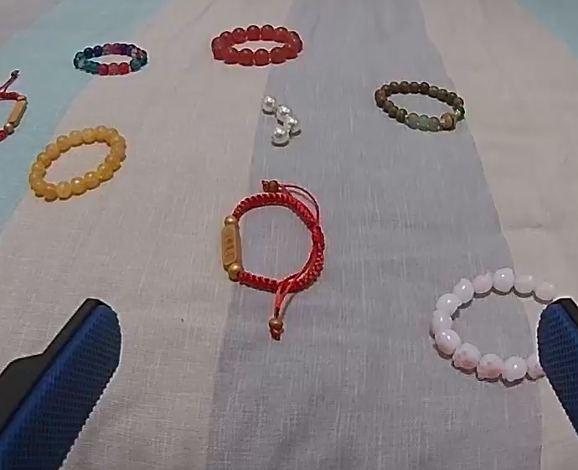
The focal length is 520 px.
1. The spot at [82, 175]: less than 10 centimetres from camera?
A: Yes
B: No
B
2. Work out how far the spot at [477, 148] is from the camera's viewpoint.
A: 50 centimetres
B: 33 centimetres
B
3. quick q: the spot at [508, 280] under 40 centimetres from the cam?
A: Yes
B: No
A
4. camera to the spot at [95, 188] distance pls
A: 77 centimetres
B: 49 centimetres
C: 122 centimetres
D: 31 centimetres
D
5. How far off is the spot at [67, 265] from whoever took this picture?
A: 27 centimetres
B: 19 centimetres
A
